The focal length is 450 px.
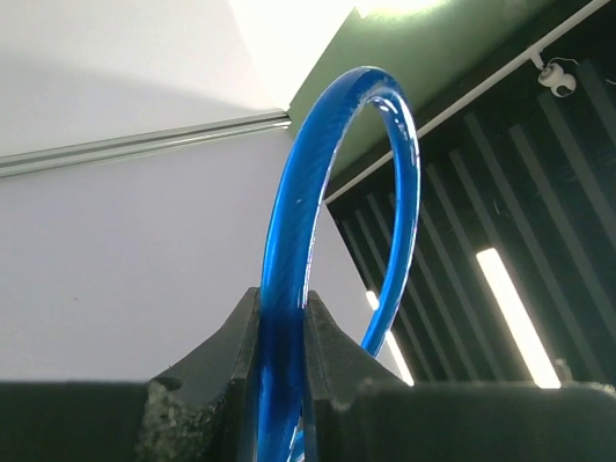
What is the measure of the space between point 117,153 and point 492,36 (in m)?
1.578

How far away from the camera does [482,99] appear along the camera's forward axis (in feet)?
6.269

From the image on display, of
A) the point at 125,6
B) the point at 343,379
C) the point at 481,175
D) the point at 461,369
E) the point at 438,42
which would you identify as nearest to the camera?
the point at 343,379

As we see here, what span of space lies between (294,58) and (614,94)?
1.231 metres

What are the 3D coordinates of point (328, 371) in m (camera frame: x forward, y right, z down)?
(0.082, 0.004, 0.026)

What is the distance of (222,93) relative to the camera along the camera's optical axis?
34.84 inches

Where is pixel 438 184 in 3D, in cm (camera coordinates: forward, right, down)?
(223.3, 63.7, -22.6)

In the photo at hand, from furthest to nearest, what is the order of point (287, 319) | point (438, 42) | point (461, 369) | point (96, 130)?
point (461, 369) → point (438, 42) → point (96, 130) → point (287, 319)

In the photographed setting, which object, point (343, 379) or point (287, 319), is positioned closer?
point (343, 379)

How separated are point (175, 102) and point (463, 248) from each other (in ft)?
5.686

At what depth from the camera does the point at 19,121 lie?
677 millimetres

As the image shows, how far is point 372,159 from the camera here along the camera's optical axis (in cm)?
254.5

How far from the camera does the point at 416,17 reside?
5.353ft

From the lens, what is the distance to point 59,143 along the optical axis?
2.577 ft

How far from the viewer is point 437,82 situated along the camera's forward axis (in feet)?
6.642

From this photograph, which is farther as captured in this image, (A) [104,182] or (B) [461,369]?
(B) [461,369]

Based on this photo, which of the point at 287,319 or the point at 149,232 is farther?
the point at 149,232

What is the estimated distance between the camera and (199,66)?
76.5 centimetres

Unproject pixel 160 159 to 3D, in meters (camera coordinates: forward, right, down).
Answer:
(0.916, -0.303, -0.147)

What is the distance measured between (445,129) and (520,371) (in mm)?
1198

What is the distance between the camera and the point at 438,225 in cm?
230.5

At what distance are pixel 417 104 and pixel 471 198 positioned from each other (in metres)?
0.514

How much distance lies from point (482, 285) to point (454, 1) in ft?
4.124
